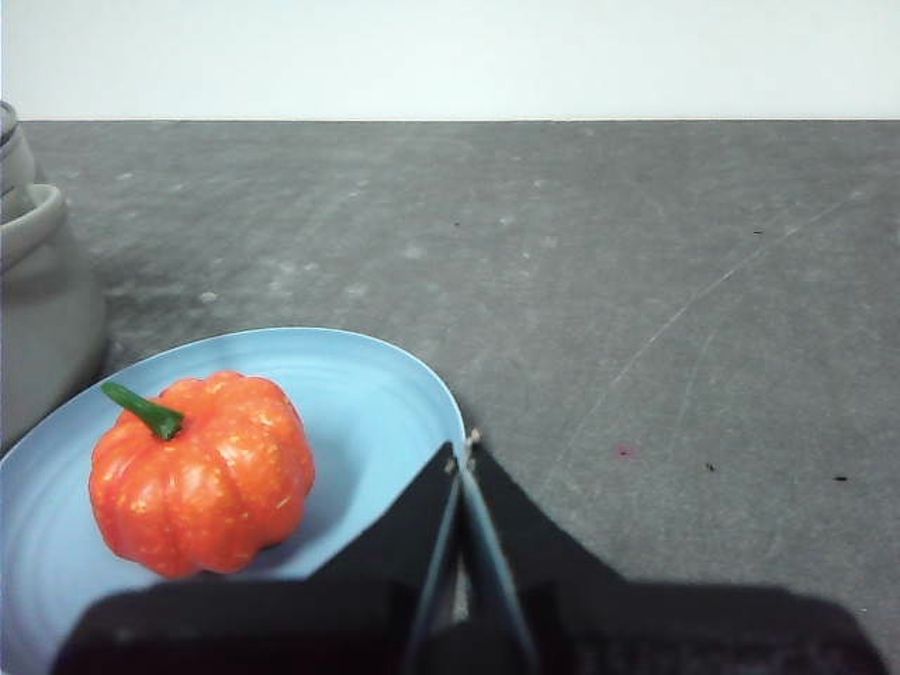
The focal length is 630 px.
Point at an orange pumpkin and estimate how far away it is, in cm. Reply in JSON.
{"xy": [186, 502], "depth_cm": 21.6}
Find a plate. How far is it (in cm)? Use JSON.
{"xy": [380, 414], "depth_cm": 31.5}
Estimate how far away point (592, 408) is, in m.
0.32
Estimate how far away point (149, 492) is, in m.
0.22
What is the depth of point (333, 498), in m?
0.28
